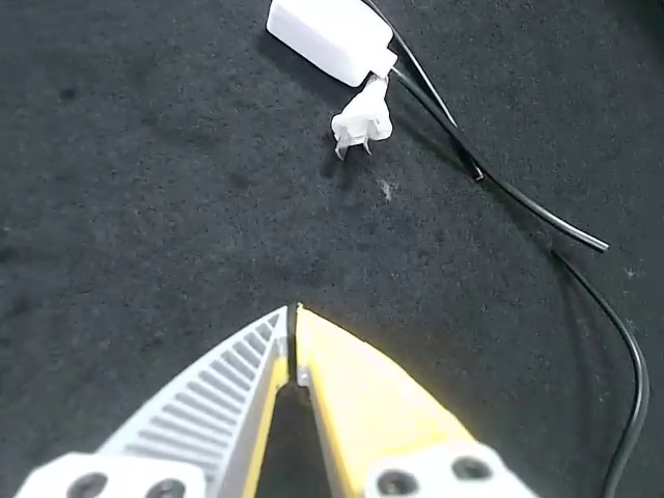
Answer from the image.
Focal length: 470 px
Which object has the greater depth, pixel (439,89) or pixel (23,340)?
Pixel (439,89)

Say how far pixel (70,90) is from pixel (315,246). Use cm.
10.4 cm

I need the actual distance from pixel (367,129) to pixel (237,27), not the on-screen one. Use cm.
7.2 cm

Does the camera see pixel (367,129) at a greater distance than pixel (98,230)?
Yes

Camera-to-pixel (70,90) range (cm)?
16.8 cm

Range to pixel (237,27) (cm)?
20.3 cm

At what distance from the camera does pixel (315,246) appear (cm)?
18.3 cm

